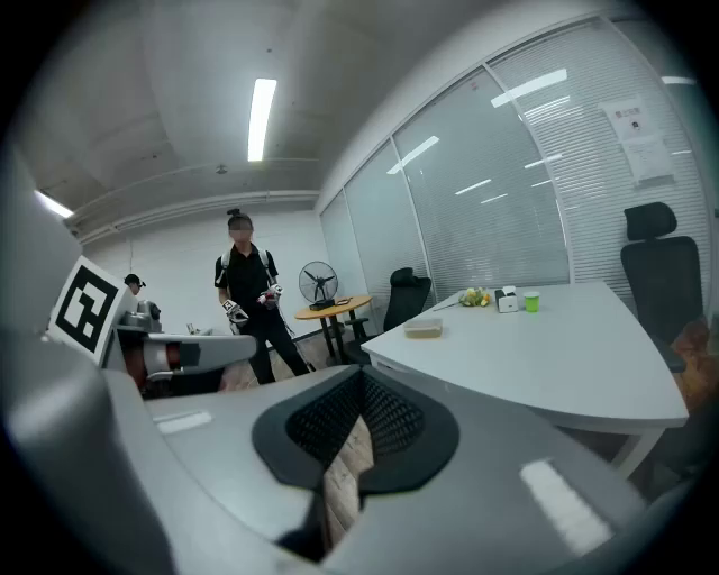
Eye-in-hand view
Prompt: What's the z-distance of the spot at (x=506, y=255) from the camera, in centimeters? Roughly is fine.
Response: Approximately 93 cm.

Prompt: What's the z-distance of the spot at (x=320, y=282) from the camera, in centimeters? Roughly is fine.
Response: Approximately 289 cm.

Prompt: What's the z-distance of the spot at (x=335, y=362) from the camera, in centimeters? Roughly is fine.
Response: Approximately 203 cm.

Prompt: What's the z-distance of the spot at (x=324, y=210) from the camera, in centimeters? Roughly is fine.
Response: Approximately 293 cm.

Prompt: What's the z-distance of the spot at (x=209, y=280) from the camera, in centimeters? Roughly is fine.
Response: Approximately 234 cm.

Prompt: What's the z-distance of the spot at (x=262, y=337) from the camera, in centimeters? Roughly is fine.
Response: Approximately 118 cm.

